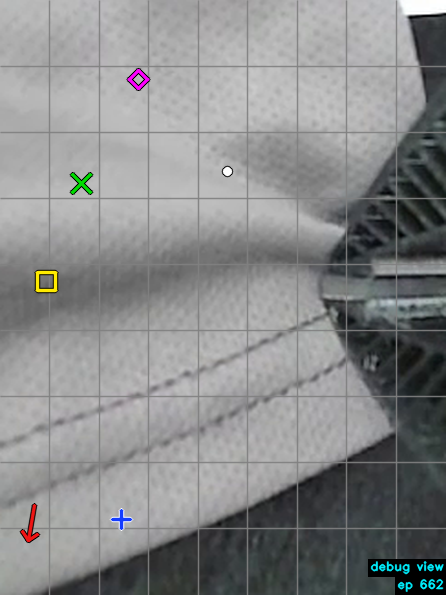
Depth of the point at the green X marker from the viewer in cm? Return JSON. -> {"answer_cm": 14.8}
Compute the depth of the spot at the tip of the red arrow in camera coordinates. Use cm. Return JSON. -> {"answer_cm": 14.8}
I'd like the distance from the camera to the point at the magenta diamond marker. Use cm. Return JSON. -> {"answer_cm": 15.6}
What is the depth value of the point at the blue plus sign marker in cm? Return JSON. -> {"answer_cm": 15.1}
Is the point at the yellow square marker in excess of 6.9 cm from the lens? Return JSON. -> {"answer": true}
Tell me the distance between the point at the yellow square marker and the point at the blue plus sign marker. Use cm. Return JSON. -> {"answer_cm": 4.4}
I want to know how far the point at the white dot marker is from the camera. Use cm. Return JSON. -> {"answer_cm": 15.6}
